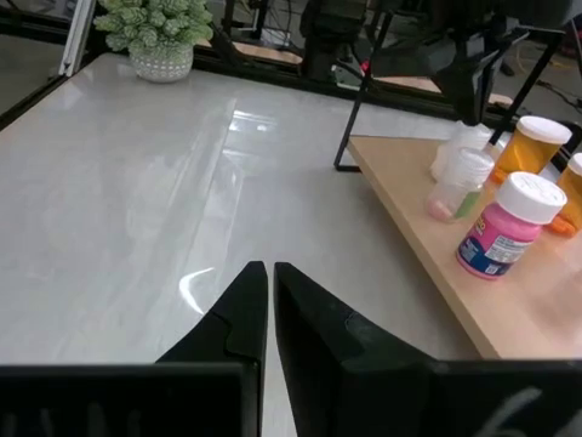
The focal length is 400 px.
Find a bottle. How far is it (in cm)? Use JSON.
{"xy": [529, 200], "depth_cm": 26.4}
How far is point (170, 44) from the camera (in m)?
0.544
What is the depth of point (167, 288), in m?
0.319
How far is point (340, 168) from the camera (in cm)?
48.8
